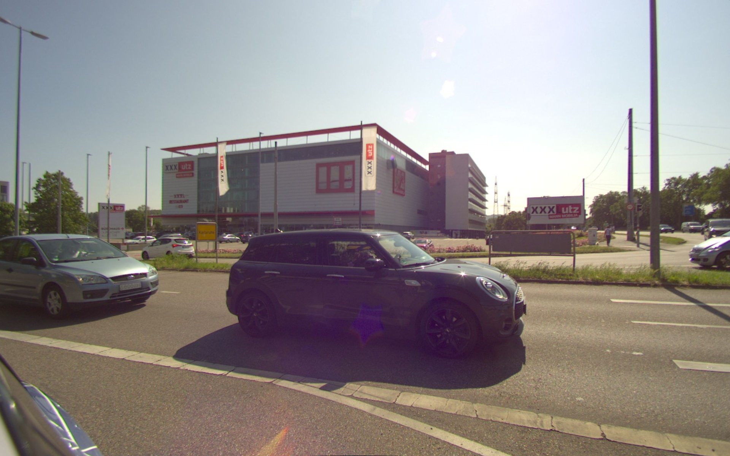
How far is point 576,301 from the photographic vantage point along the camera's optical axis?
23.1ft

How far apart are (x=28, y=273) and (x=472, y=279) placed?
25.7 feet

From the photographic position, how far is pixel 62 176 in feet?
162

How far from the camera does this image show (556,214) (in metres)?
59.8

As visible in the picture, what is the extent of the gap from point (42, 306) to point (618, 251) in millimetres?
29610

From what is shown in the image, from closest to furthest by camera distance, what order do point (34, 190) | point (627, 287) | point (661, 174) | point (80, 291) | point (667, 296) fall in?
1. point (80, 291)
2. point (667, 296)
3. point (627, 287)
4. point (661, 174)
5. point (34, 190)

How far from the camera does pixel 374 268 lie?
4.95 meters

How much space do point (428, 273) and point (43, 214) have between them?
6025 centimetres

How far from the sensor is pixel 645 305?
6.69 metres

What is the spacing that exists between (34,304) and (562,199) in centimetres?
6506

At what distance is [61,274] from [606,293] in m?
10.4

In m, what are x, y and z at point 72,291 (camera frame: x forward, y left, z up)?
(6.53, 4.93, -1.08)

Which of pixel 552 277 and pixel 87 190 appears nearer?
pixel 552 277

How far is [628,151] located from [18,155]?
45.3 m

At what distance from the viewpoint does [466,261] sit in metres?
5.55

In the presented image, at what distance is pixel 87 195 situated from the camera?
186 feet

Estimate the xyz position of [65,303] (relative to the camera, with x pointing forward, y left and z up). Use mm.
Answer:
(6538, 5067, -1294)

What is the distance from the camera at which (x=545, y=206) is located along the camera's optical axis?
60480 mm

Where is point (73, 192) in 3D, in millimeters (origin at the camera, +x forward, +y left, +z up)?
(51399, 38764, 4562)

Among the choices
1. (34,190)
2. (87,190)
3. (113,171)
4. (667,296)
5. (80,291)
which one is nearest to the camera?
(80,291)

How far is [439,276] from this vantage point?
423 centimetres

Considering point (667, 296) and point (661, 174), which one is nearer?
point (667, 296)
